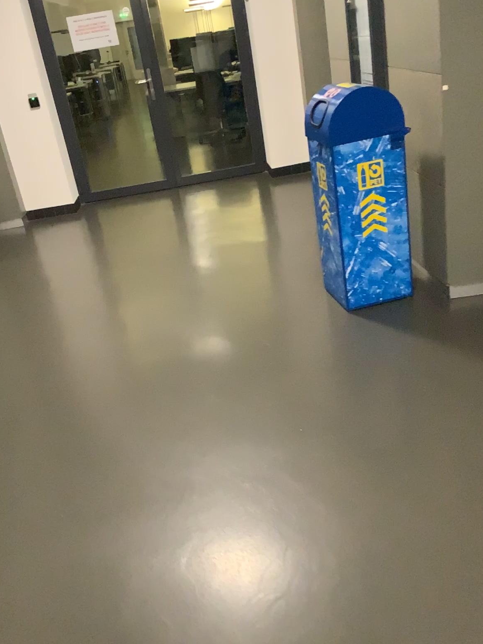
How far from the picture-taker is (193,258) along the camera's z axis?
176 inches

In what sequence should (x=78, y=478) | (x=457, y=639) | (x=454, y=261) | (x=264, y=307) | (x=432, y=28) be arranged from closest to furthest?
(x=457, y=639)
(x=78, y=478)
(x=432, y=28)
(x=454, y=261)
(x=264, y=307)

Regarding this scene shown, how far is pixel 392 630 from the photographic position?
1.65 metres

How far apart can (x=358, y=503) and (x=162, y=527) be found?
623 millimetres

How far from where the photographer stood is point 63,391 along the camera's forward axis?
9.99 feet

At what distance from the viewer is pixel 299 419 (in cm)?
255

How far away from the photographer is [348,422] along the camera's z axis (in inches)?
97.7

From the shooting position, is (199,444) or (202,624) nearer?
(202,624)

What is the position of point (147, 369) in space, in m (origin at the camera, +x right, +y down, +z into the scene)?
(-0.44, 0.22, 3.10)

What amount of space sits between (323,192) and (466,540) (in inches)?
75.3

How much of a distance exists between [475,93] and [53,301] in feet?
8.88

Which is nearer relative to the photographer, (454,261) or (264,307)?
(454,261)

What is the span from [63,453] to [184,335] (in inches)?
38.7

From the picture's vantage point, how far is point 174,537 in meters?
2.07

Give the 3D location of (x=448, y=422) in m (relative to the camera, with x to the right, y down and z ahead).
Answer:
(0.75, 0.36, 2.38)

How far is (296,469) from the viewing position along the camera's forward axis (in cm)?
228

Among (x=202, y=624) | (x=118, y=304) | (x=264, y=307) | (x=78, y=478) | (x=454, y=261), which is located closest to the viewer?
(x=202, y=624)

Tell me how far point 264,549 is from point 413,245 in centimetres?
219

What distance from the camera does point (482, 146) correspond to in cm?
299

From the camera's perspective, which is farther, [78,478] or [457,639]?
[78,478]

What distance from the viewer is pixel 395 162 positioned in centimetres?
317

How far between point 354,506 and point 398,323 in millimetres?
1313

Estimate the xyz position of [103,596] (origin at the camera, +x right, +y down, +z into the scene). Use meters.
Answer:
(-0.39, 0.78, 1.90)
